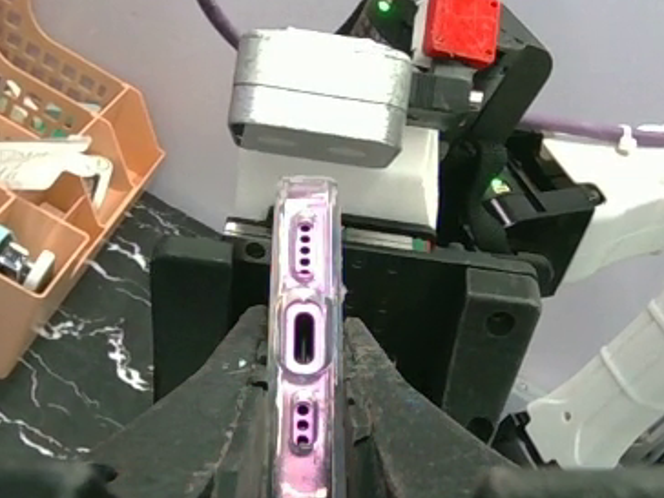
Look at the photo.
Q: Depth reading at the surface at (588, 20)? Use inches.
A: 28.1
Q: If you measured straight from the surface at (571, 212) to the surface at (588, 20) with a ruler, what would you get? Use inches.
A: 17.5
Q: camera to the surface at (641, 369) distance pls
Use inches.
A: 21.5
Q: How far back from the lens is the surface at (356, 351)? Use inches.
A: 4.7
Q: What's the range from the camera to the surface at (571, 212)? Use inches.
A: 13.2
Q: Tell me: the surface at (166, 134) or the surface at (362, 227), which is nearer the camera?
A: surface at (362, 227)
